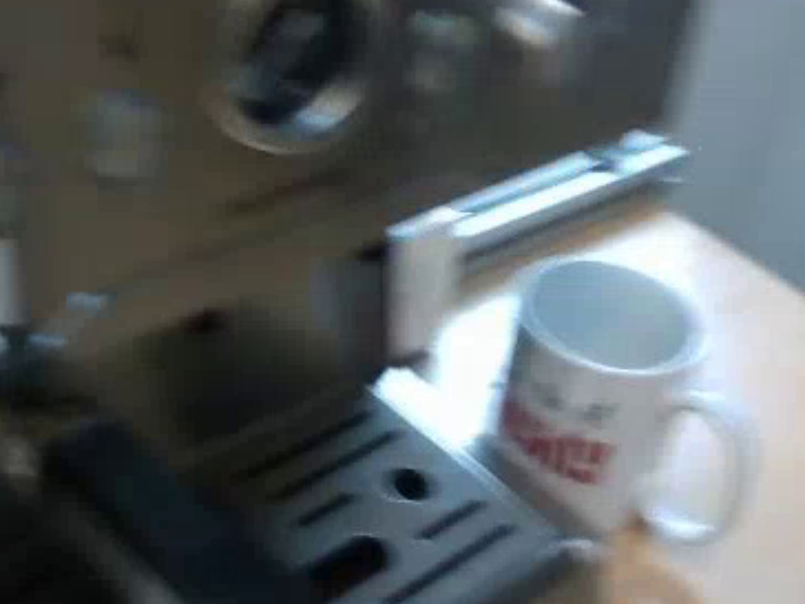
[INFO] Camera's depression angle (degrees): 35
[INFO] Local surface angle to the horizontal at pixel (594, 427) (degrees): 87
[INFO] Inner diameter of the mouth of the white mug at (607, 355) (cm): 7.8
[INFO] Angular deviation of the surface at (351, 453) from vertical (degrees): 90
